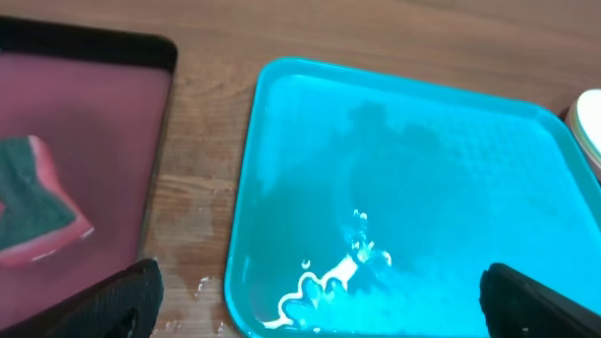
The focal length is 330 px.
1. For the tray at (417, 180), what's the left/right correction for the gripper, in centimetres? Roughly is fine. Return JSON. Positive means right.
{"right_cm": 10}
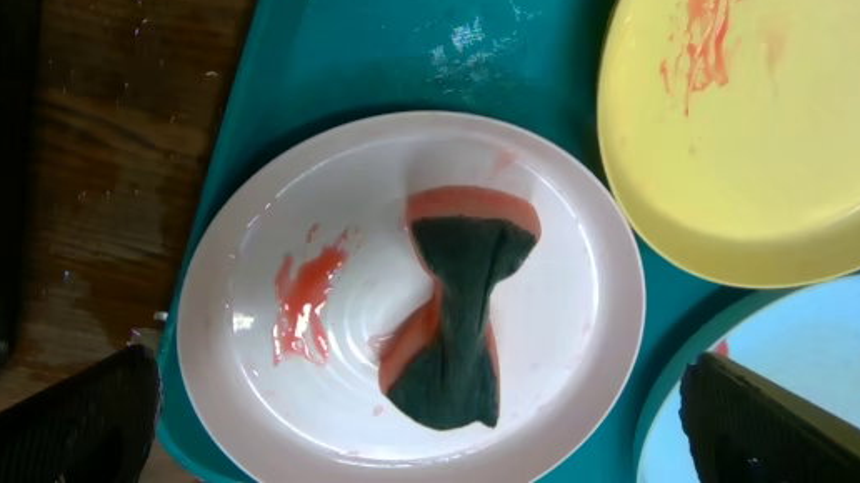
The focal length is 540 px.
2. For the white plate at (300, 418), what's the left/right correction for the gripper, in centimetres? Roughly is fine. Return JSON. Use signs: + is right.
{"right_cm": -5}
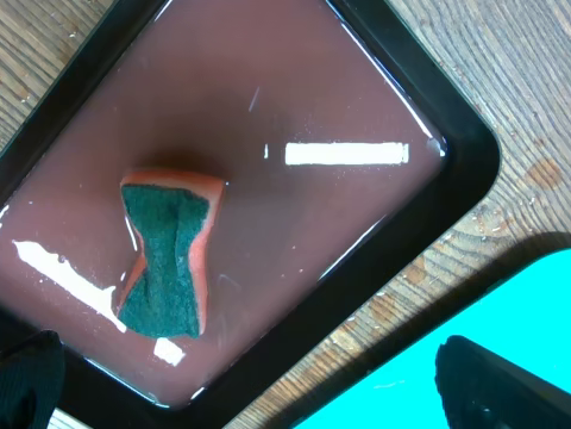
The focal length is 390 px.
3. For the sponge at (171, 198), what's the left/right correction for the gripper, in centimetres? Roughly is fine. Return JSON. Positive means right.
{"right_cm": -4}
